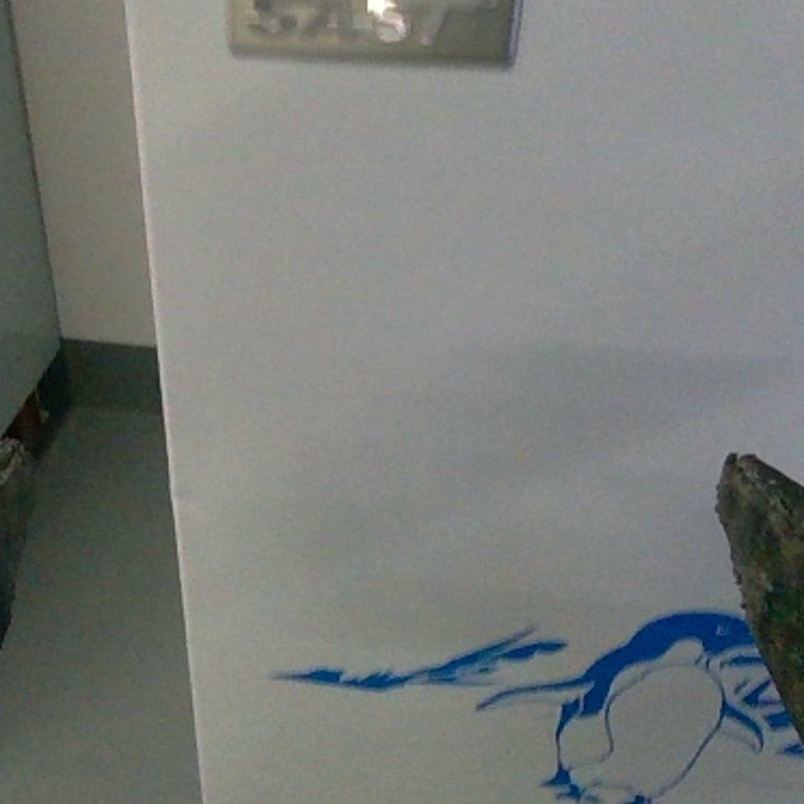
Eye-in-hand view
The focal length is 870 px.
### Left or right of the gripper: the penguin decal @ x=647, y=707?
Looks like right.

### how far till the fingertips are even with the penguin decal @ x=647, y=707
5.1 in or so.

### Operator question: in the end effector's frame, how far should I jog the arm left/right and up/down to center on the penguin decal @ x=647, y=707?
It's 4.9 in right and 9.1 in down in the gripper's frame.

